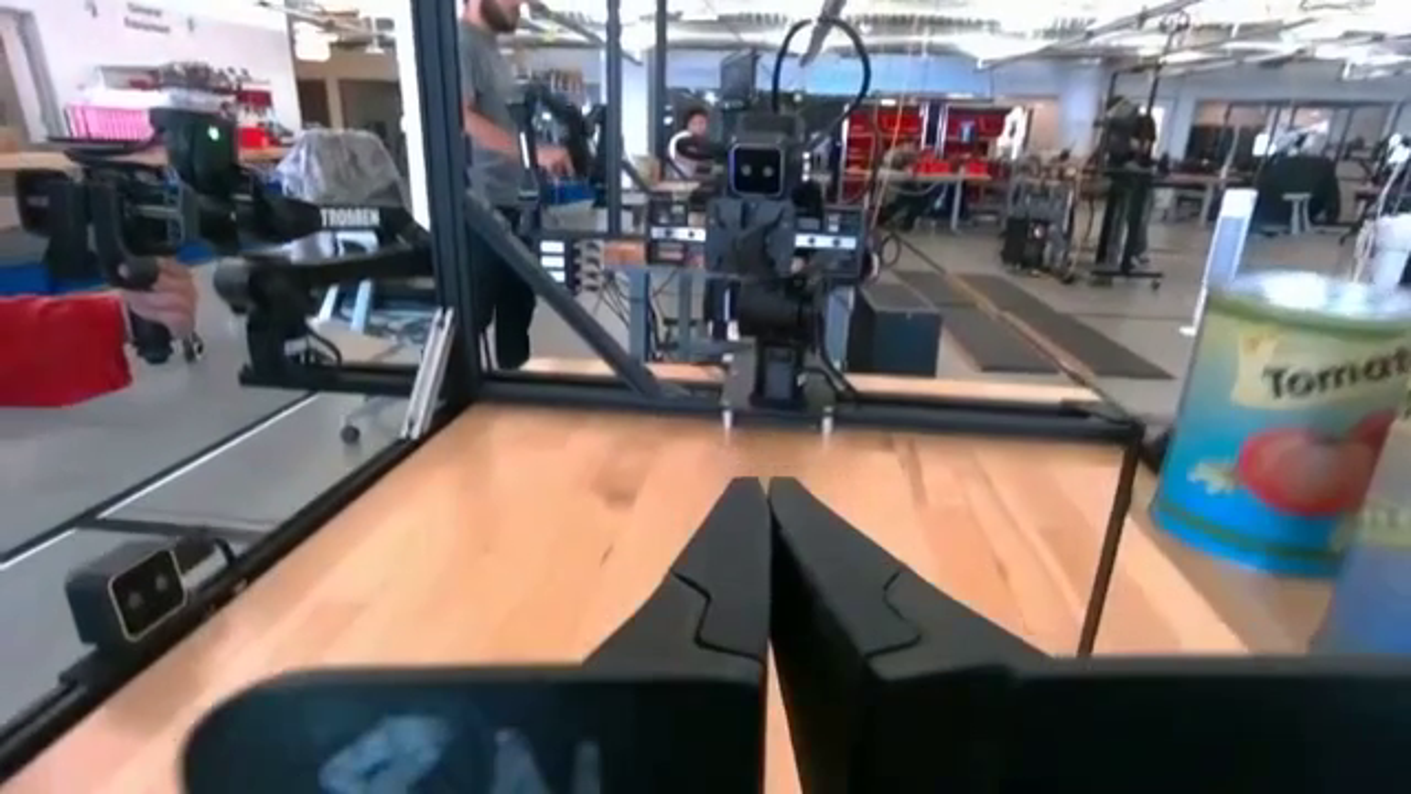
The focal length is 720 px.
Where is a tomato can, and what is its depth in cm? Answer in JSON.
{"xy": [1301, 356], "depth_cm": 23.2}
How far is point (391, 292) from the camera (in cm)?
94.4
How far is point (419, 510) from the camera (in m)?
0.589
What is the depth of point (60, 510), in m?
2.174
